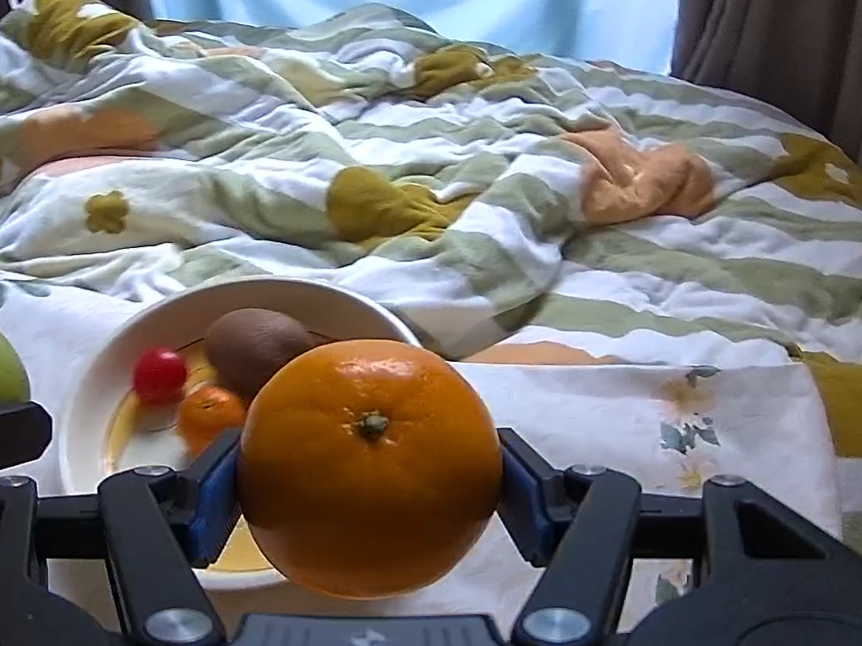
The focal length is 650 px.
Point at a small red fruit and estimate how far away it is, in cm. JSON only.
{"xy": [162, 374], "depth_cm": 33.4}
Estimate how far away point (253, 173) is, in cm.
80.0
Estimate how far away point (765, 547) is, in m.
0.071
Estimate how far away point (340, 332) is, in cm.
36.4
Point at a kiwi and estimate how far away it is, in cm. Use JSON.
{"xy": [248, 346], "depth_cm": 32.1}
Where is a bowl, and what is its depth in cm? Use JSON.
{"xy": [339, 315], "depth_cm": 36.3}
